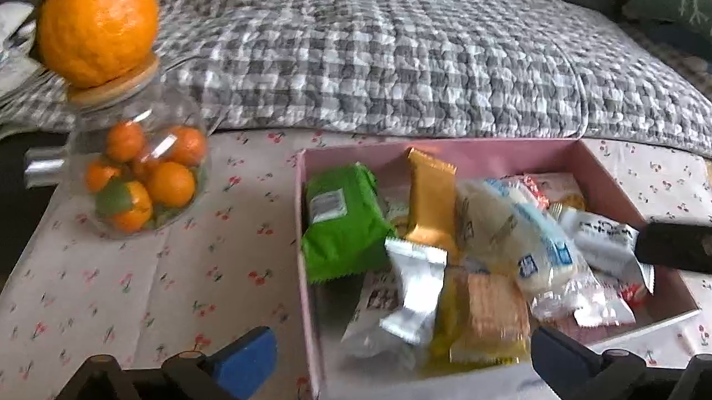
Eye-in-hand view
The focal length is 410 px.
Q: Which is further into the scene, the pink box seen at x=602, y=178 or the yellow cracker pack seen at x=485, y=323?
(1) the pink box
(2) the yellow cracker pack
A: (1) the pink box
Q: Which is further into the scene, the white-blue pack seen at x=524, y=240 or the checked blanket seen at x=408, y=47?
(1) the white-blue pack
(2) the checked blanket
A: (2) the checked blanket
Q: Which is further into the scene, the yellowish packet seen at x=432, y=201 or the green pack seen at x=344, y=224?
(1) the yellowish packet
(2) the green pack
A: (1) the yellowish packet
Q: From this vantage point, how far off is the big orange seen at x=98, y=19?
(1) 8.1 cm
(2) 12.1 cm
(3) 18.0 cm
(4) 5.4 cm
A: (3) 18.0 cm
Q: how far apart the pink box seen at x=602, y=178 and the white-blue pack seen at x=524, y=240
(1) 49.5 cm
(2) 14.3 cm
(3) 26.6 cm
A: (2) 14.3 cm
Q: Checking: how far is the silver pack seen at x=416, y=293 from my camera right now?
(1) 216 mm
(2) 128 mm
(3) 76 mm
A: (1) 216 mm
